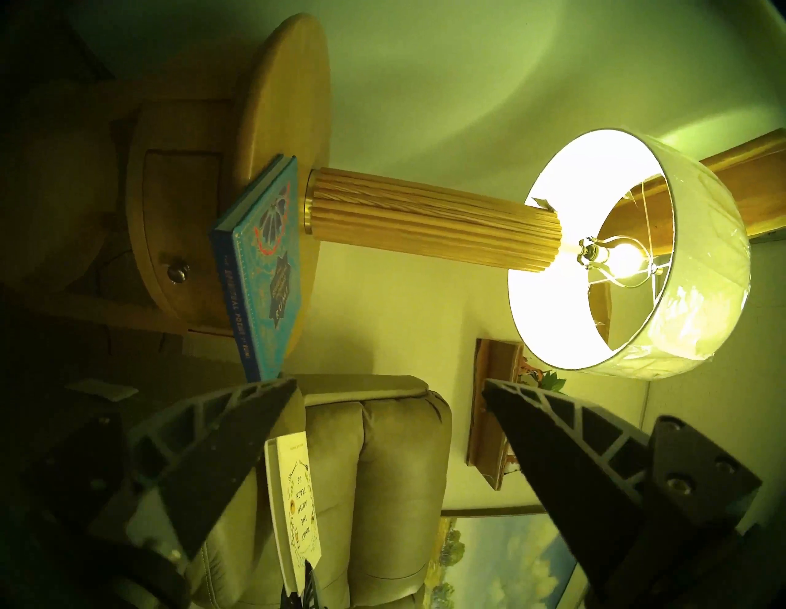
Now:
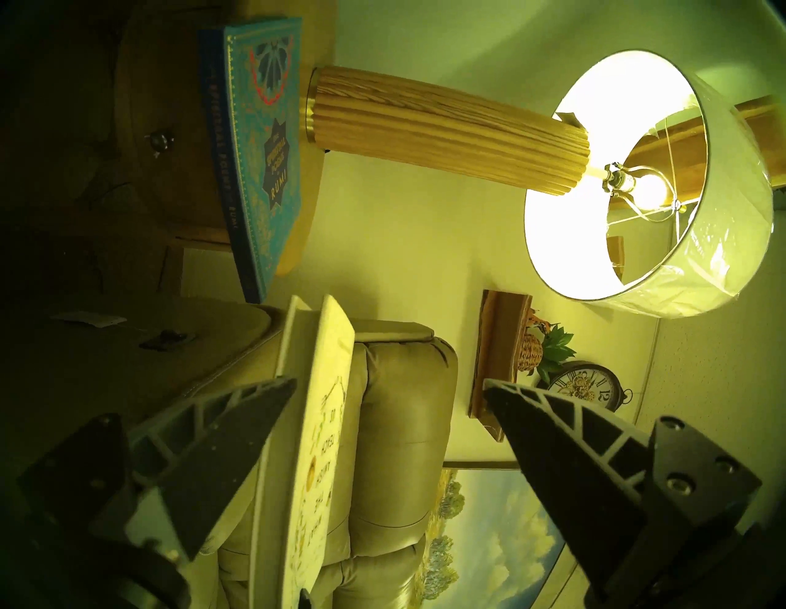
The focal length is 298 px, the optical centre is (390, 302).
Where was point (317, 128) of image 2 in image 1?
[313, 226]
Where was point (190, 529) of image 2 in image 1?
on the gripper
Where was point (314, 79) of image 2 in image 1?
[311, 180]
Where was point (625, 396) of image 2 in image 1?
hidden
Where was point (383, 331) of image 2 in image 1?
[379, 388]
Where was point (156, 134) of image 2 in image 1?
[173, 268]
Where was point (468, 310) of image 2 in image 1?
[462, 358]
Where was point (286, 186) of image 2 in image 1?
[288, 298]
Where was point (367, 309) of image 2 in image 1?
[364, 360]
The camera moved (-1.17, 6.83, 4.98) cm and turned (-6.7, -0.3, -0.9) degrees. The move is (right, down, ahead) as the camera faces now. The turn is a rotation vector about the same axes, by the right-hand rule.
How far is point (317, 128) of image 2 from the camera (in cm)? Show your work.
In image 1: (313, 226)
Lens distortion: too large to triangulate
Depth: about 39.5 cm
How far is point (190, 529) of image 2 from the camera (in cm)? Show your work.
In image 1: it moves with the camera, so can't triangulate
Depth: about 5.7 cm
